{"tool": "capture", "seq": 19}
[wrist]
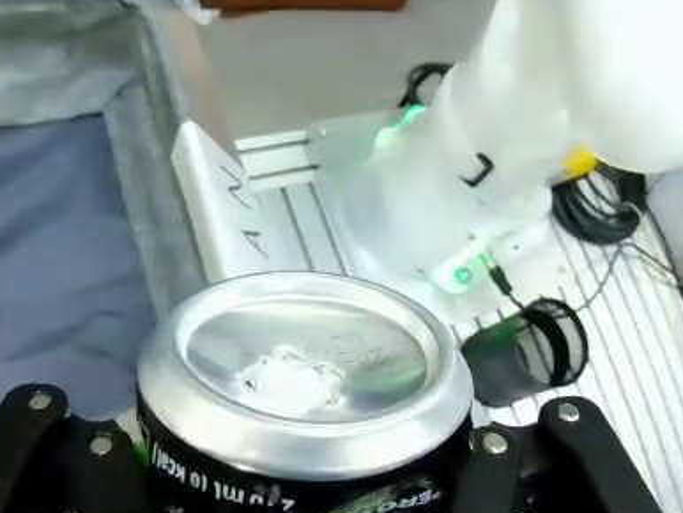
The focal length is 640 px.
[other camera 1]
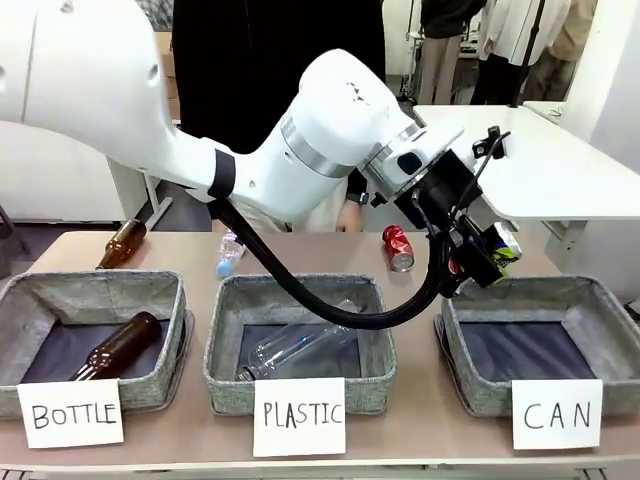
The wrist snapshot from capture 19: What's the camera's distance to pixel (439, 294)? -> 60.3 centimetres
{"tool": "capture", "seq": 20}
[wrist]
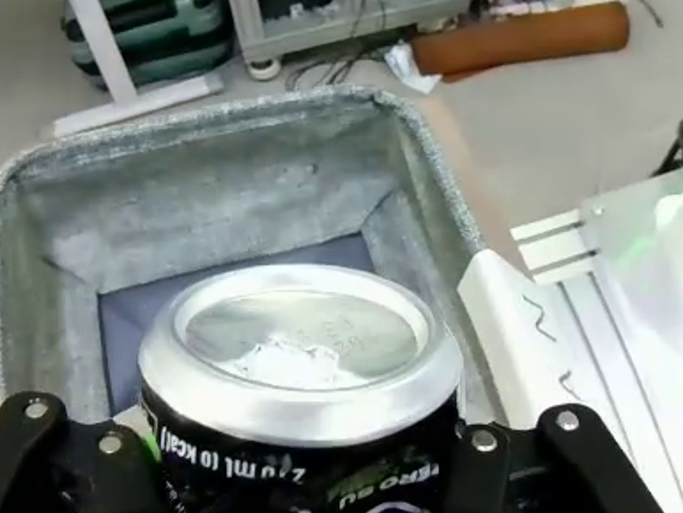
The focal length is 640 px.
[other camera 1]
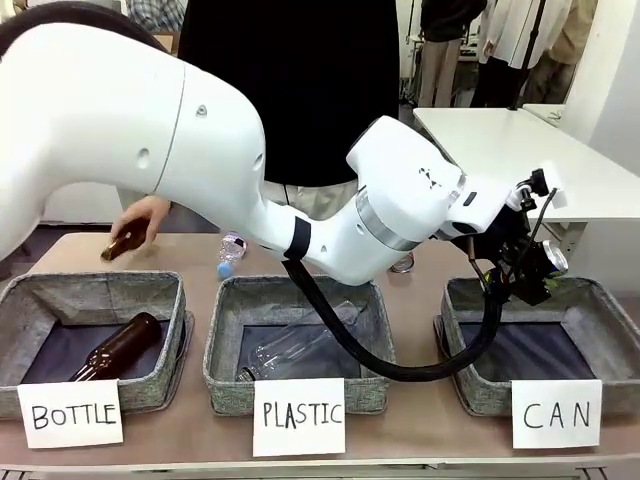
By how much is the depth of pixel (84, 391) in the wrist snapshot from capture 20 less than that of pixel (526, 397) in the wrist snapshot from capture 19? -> 26.9 centimetres
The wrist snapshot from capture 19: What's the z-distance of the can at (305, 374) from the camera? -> 11.6 centimetres
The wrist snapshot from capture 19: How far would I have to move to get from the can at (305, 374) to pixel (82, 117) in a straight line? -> 32.9 centimetres
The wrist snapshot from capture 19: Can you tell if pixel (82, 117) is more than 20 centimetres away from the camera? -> yes
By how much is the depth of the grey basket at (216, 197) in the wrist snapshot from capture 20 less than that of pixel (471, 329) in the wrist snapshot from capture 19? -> 29.2 centimetres
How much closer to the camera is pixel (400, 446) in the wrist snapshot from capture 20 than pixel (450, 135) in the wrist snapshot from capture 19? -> 37.2 centimetres
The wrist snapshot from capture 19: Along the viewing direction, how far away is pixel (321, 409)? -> 10.9 centimetres
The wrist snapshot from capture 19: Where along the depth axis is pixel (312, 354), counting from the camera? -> 12.2 centimetres
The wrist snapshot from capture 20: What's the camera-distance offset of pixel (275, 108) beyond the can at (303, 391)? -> 18.3 centimetres
